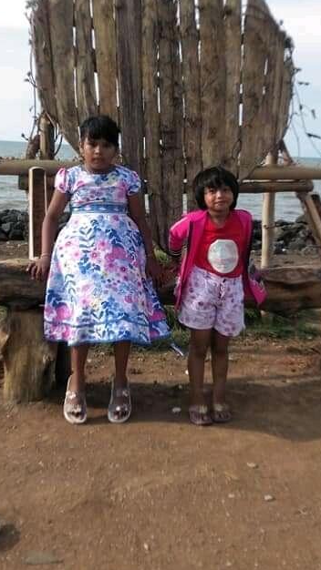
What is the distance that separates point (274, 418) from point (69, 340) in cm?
122

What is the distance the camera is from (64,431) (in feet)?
12.1

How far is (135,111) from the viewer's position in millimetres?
4555

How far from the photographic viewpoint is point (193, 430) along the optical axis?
3743mm

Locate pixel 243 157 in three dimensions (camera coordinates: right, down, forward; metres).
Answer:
(0.58, -0.89, 4.84)

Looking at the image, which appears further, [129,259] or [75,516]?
[129,259]

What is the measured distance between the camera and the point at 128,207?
13.0ft

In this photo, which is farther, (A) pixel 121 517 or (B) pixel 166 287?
(B) pixel 166 287

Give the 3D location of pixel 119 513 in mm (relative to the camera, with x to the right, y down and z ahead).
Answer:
(-171, 936, 2918)

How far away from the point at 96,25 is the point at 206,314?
6.77 ft

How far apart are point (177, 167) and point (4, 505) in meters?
2.56

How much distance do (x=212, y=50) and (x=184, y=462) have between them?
2.77 meters

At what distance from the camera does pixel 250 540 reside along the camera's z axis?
276cm

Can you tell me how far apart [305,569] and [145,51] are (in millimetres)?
3295

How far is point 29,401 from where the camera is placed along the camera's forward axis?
4034 mm

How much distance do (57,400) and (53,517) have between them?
1.24 meters

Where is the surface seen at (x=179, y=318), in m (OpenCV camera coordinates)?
(0.10, 0.18, 3.92)

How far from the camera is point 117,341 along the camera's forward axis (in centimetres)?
369

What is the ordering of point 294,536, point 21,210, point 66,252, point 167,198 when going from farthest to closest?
point 21,210 > point 167,198 > point 66,252 > point 294,536

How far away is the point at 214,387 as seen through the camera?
13.0 feet

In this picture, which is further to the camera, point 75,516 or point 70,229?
point 70,229

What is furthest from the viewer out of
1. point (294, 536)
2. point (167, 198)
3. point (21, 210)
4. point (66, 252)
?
point (21, 210)

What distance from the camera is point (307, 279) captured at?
4.23 meters
